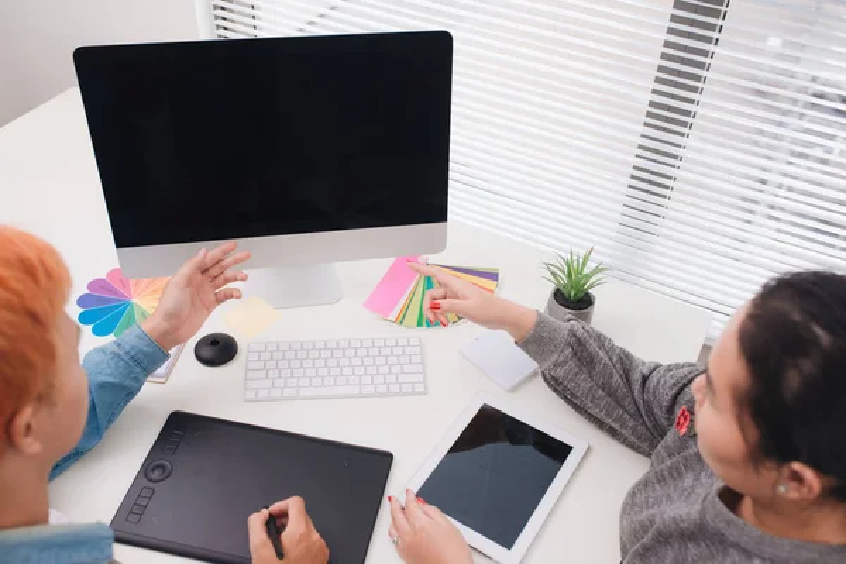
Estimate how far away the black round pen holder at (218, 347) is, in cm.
116.6
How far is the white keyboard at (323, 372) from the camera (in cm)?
114.9
